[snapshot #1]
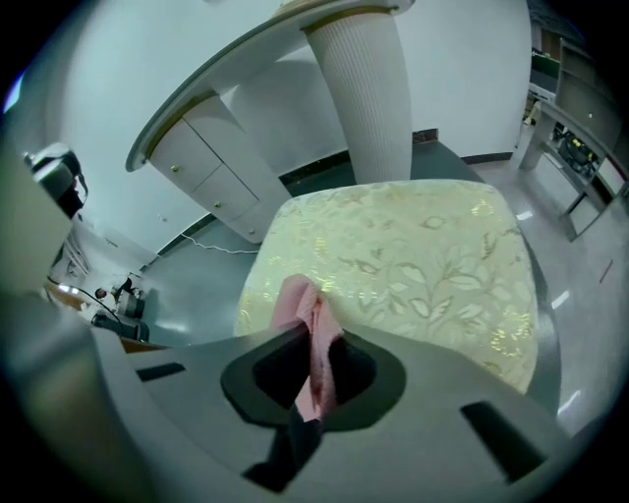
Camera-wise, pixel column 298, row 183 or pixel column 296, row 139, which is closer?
Pixel column 296, row 139
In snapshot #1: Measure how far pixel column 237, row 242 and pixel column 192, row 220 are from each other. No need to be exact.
910 millimetres
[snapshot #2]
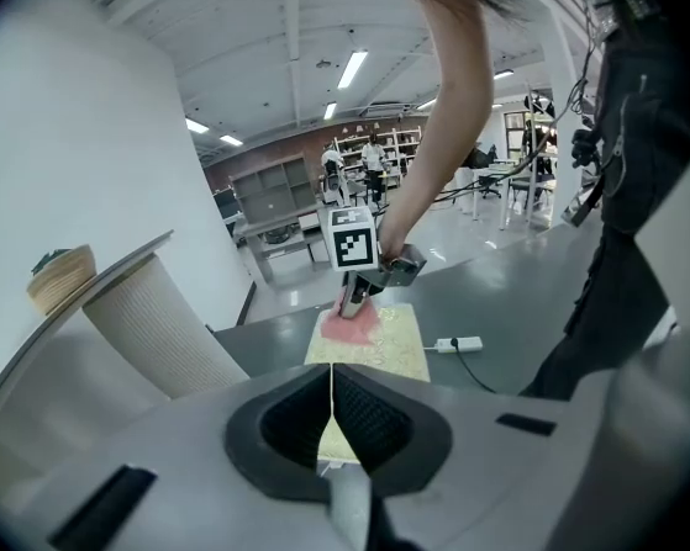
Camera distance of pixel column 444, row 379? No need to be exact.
683 millimetres
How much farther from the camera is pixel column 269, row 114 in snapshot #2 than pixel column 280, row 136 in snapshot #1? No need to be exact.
2655 millimetres
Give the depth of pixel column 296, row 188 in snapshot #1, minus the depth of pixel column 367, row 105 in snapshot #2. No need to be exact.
-3073 millimetres
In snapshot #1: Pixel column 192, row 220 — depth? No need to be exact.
1341 millimetres
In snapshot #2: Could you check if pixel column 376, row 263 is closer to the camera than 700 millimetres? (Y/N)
Y
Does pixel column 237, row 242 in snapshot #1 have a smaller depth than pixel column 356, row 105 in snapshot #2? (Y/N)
Y
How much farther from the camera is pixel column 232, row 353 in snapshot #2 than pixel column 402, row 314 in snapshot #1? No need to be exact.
872 millimetres
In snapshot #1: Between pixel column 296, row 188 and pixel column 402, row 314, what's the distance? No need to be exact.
1095 millimetres
